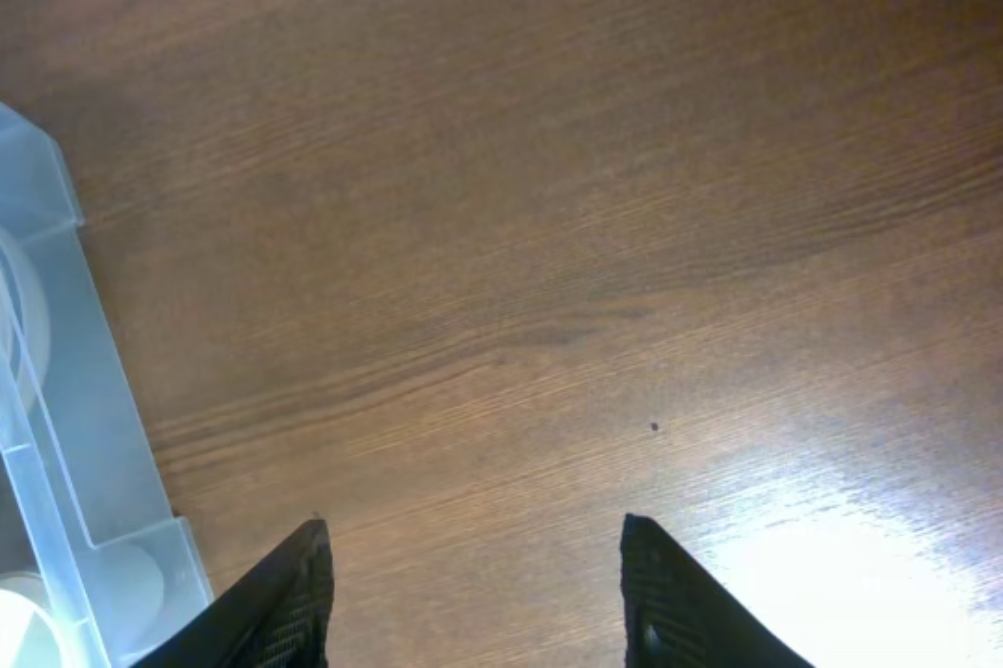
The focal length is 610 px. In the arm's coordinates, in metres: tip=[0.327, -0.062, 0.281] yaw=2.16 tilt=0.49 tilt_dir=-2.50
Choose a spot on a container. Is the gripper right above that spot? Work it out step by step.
Container: at (62, 518)
Going straight down, the gripper lands at: (478, 414)
Error right in the picture ≈ -0.184 m
Error up in the picture ≈ -0.038 m
Picture right, in the arm's axes = (cos(yaw), sin(yaw)) = (cos(2.16), sin(2.16)) = (-0.556, 0.831)
Picture up, in the arm's axes = (-sin(yaw), cos(yaw)) = (-0.831, -0.556)
Move = error right × picture right + error up × picture up = -0.184 × (-0.556, 0.831) + (-0.038) × (-0.831, -0.556) = (0.134, -0.132) m
Target = tip + move = (0.327, -0.062) + (0.134, -0.132) = (0.461, -0.194) m
Distance to move = √(0.134² + (-0.132)²) = 0.188 m
Lined up (within 0.02 m)? 0.188 ≥ 0.02, so no
